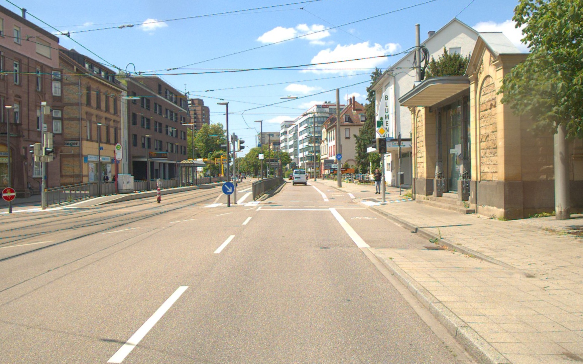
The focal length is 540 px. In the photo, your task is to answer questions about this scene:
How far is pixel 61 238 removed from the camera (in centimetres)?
1438

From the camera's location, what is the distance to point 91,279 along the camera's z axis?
8218 millimetres

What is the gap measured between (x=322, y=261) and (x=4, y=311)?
16.8 ft

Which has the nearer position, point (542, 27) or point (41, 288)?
point (41, 288)

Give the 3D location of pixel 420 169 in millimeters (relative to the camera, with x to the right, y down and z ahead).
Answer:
(6207, -582, 25941)

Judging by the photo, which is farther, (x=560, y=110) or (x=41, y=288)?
(x=560, y=110)

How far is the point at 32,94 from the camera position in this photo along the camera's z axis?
47753 mm

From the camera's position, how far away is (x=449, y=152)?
2426 cm

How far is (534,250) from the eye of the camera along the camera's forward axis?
991 centimetres

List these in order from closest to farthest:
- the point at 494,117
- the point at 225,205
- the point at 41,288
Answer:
the point at 41,288
the point at 494,117
the point at 225,205

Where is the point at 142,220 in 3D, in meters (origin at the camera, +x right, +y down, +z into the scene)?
(-5.59, 1.37, 20.43)

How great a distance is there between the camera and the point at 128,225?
59.6 ft

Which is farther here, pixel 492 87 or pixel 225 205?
pixel 225 205

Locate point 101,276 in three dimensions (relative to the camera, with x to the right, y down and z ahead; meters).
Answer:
(-2.94, 1.39, 8.45)

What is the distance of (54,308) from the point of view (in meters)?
6.41

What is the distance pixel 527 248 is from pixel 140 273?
7.10 meters

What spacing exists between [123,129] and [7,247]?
2508 inches

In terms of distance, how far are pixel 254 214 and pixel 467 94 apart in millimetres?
9040

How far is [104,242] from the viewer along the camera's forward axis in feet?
42.7

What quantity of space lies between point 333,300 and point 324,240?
6330 millimetres

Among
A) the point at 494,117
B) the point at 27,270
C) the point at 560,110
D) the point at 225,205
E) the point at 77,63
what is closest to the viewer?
the point at 27,270

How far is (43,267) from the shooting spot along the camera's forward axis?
9.43m

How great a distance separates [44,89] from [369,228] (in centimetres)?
4331
